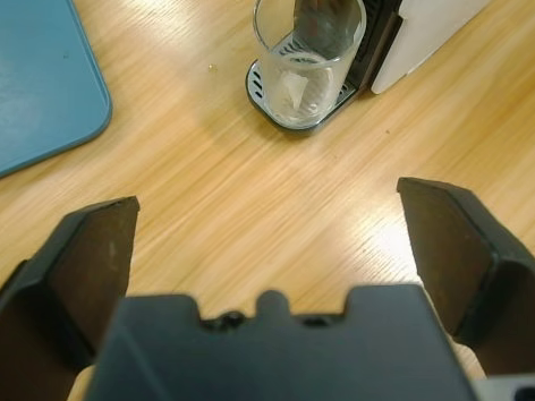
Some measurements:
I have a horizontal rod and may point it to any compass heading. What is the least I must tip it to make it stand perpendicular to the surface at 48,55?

Approximately 90°

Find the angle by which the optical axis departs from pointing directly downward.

Approximately 15°

